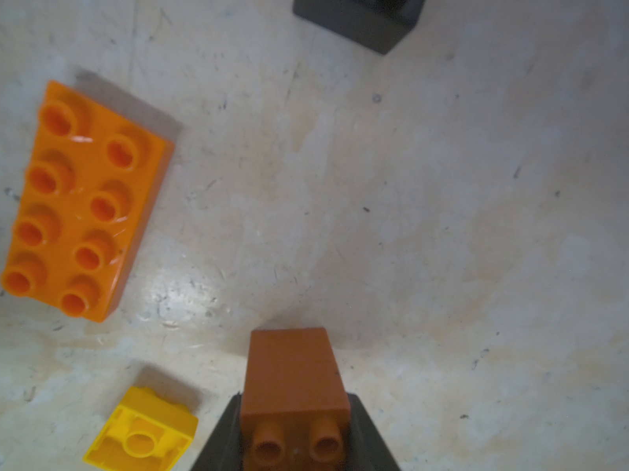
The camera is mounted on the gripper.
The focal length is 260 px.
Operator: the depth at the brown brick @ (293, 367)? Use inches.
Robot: The brown brick @ (293, 367) sits about 3.4 inches away.
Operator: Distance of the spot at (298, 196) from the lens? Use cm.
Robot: It's roughly 8.6 centimetres from the lens.
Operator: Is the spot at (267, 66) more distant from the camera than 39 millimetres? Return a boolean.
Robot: True
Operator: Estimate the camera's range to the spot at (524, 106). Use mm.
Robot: Somewhere near 89 millimetres.
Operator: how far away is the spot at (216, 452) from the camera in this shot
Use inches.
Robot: 2.5 inches.
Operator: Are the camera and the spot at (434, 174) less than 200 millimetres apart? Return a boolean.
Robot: True
